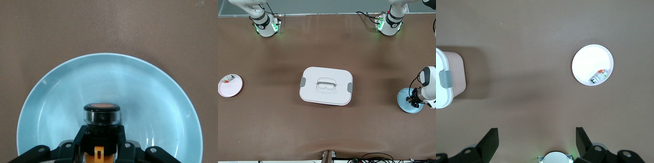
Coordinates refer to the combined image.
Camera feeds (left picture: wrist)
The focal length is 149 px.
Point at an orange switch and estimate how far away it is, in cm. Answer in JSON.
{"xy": [101, 114], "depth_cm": 12.8}
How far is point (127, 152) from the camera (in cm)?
10.7
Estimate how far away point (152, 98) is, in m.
0.155
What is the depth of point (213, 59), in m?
0.153
